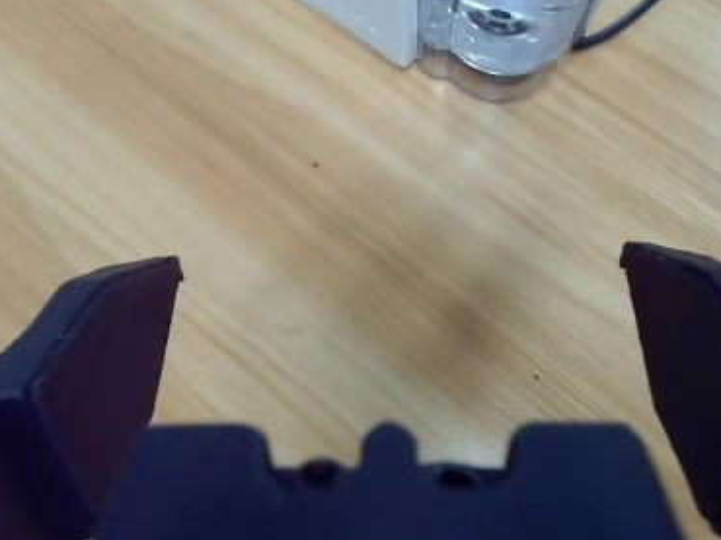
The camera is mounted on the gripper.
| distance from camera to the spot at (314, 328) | 29.3 cm |
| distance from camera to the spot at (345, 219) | 30.8 cm |
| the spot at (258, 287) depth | 30.1 cm |
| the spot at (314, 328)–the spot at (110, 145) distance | 15.6 cm |
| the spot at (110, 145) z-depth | 33.0 cm |
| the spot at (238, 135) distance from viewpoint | 32.6 cm |
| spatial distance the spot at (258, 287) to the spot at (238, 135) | 8.8 cm |
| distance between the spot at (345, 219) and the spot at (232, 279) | 6.7 cm |
